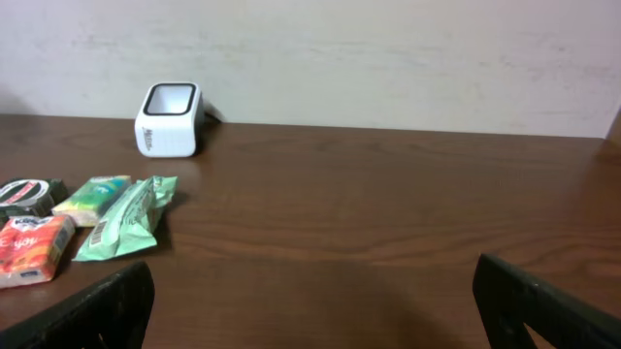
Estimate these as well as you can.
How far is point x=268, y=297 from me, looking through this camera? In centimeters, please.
28.0 cm.
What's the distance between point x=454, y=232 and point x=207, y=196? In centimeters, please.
30.6 cm.
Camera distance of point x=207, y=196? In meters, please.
0.409 m.
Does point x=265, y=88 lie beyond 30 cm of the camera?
Yes.
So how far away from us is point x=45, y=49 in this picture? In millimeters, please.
565 mm.
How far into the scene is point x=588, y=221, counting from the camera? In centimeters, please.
38.1 cm.
